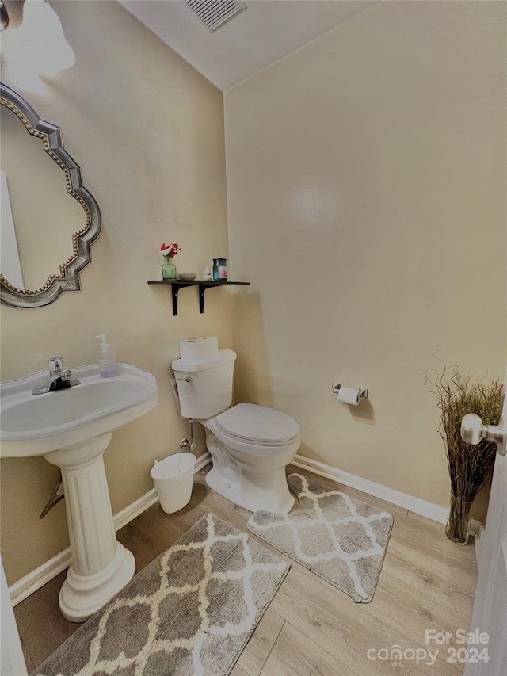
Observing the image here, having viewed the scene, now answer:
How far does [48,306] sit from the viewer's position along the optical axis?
44.5 inches

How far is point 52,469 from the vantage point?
1.16 meters

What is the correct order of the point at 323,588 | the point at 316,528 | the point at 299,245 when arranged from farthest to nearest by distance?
the point at 299,245, the point at 316,528, the point at 323,588

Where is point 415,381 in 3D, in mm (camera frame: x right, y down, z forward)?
(826, 222, 1427)

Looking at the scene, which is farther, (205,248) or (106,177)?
(205,248)

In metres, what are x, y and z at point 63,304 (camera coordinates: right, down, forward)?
(-0.80, -0.14, 1.17)

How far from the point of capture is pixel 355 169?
1.46 m

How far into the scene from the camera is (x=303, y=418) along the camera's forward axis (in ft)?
6.01

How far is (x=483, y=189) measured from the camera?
1.18 metres

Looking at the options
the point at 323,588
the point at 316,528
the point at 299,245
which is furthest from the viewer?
the point at 299,245

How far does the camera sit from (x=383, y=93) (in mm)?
1354

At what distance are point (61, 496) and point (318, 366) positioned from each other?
4.63ft

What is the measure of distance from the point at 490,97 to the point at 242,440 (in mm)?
1838

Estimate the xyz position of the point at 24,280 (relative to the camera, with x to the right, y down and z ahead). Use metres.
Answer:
(-0.87, -0.22, 1.07)

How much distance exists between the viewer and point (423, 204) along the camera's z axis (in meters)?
1.31

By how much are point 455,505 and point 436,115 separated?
177 cm

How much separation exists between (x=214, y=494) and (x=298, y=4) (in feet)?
8.49

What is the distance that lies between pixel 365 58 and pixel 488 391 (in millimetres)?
1703

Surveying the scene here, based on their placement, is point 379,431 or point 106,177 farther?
point 379,431

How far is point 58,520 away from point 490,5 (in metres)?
2.77

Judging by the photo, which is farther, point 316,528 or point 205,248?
point 205,248

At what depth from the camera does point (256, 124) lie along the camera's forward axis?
175 centimetres

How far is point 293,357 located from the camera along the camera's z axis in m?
1.81
